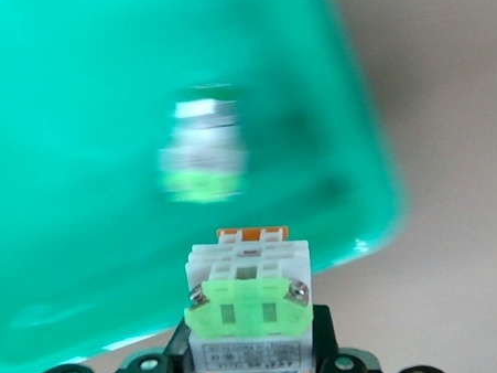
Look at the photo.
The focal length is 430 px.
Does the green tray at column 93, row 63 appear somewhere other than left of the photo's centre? No
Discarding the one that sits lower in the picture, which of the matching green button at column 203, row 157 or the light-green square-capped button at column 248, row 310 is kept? The matching green button
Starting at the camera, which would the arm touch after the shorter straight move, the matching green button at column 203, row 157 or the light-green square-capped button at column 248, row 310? The light-green square-capped button
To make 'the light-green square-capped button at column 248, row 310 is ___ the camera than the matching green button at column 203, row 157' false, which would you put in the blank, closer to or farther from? Farther from
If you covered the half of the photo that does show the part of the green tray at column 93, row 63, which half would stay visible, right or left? Right
